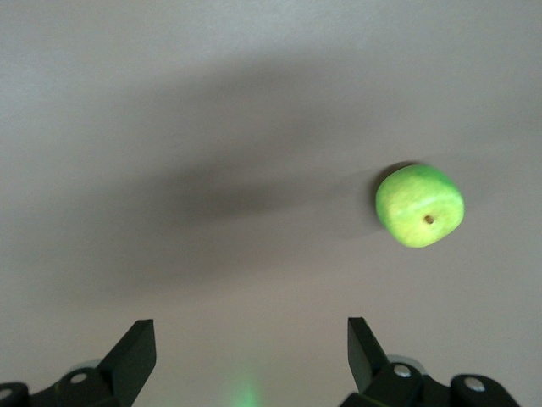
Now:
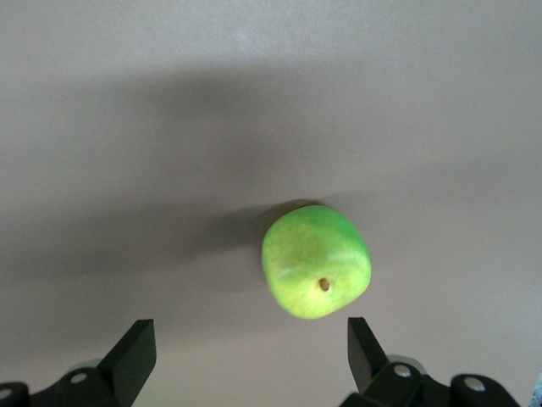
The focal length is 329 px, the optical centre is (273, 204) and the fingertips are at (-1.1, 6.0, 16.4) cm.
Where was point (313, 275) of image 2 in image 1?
[422, 211]
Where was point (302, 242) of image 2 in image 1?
[413, 189]
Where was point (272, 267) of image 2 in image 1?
[390, 208]
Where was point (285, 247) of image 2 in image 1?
[400, 193]
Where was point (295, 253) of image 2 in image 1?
[409, 196]
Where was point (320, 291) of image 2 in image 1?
[426, 224]
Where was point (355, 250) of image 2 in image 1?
[452, 192]
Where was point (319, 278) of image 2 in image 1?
[425, 215]
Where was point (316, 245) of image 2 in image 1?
[424, 190]
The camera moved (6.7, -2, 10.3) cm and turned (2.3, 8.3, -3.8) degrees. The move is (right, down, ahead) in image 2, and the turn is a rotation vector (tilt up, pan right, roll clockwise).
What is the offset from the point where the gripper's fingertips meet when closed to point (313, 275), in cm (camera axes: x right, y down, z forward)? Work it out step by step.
In image 1: (422, 211)
Lens distortion: small
Without the rotation = (422, 211) rotated by (-2.3, -8.3, 3.8) degrees = (367, 231)
Disparity in x = 367 - 313 = 54 px
Pixels from centre = 367 - 273 = 94 px
Depth = (focal length * move right - pixels from centre * move ahead) / disparity = (329 * 6.7 - 94 * 10.3) / 54 = (2204.3 - 968.2) / 54 = 1236.1 / 54 = 22.9 cm
Right of the camera = (x - centre x) * depth / focal length = (313 - 273) * 22.9 / 329 = 2.8 cm
Down from the camera = (y - centre y) * depth / focal length = (275 - 204) * 22.9 / 329 = 4.9 cm
Offset = (right, down, depth) - fingertips = (2.8, 4.9, 22.9) - (-1.1, 6.0, 16.4) = (3.9, -1.1, 6.5) cm
Would the fingertips close on that exact spot? no
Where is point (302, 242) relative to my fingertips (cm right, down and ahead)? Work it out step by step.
In image 1: (413, 189)
Lens distortion: small
Without the rotation = (413, 189) rotated by (-2.3, -8.3, 3.8) degrees = (360, 210)
Disparity in x = 360 - 302 = 58 px
Pixels from centre = 360 - 273 = 87 px
Depth = (focal length * move right - pixels from centre * move ahead) / disparity = (329 * 6.7 - 87 * 10.3) / 58 = (2204.3 - 896.1) / 58 = 1308.2 / 58 = 22.6 cm
Right of the camera = (x - centre x) * depth / focal length = (302 - 273) * 22.6 / 329 = 2.0 cm
Down from the camera = (y - centre y) * depth / focal length = (242 - 204) * 22.6 / 329 = 2.6 cm
Offset = (right, down, depth) - fingertips = (2.0, 2.6, 22.6) - (-1.1, 6.0, 16.4) = (3.1, -3.4, 6.2) cm
Would the fingertips close on that exact spot? no
